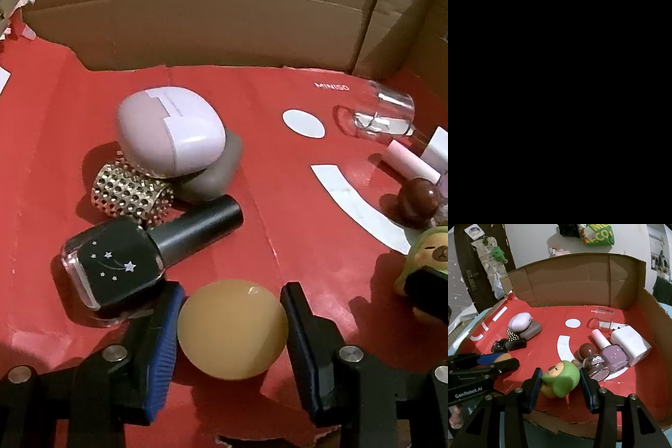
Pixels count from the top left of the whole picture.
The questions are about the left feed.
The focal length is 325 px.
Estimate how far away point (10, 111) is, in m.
0.140
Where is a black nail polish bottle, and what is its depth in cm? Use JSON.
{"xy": [139, 258], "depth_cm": 11.4}
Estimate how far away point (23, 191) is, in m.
0.128
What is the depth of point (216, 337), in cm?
9.9
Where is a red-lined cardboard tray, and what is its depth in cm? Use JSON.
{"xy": [285, 94], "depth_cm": 23.6}
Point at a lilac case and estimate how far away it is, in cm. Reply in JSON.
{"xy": [168, 134], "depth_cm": 12.2}
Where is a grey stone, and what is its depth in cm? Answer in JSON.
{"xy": [212, 179], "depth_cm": 14.6}
